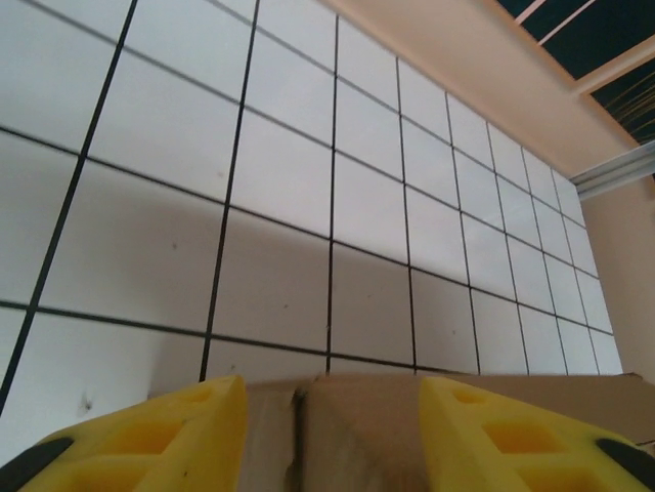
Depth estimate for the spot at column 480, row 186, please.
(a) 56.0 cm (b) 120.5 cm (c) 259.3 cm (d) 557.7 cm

a

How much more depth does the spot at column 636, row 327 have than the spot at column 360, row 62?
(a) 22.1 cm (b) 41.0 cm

a

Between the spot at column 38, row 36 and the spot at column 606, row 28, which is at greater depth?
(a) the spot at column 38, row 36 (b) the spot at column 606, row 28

b

